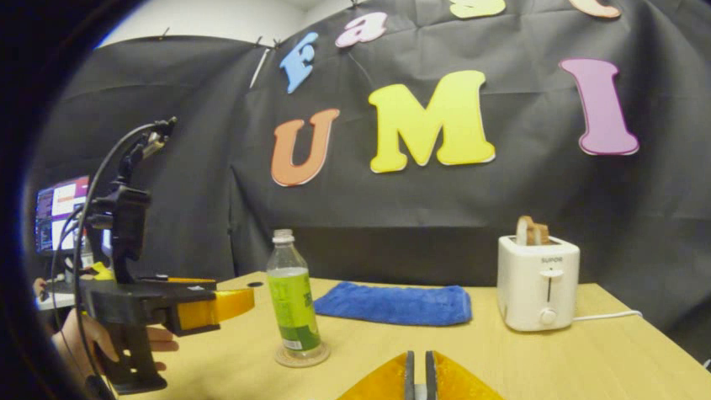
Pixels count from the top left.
Estimate the true distance between the spot at 588,266 and the spot at 256,374.
1: 4 inches
2: 29 inches
3: 7 inches
4: 15 inches
Answer:
2: 29 inches
Estimate the true distance between the spot at 605,209 and the spot at 358,377.
1: 35 inches
2: 25 inches
Answer:
2: 25 inches
Estimate the true distance between the spot at 459,169 and the spot at 338,159.
1: 15 inches
2: 22 inches
Answer:
1: 15 inches
